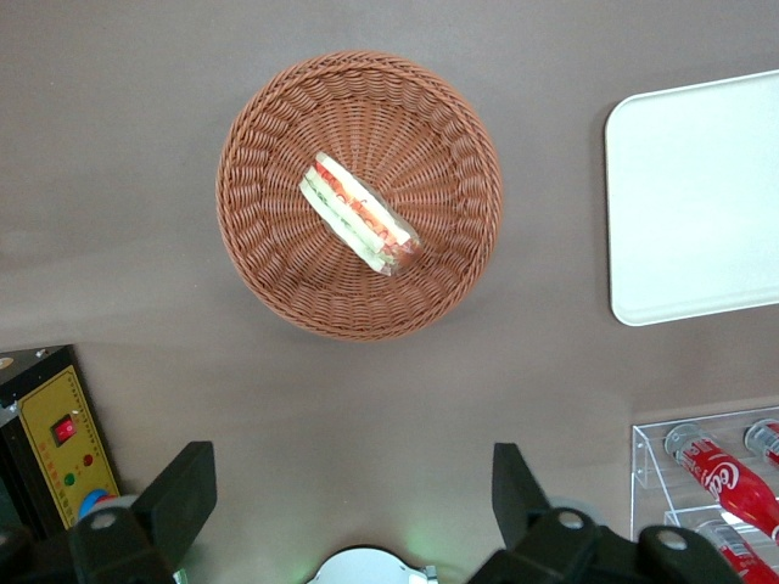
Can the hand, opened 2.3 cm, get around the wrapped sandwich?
No.
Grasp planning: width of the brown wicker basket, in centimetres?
About 28.7 cm.
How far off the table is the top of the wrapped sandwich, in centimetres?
About 13.1 cm.
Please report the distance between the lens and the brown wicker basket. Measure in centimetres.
About 50.0 cm.
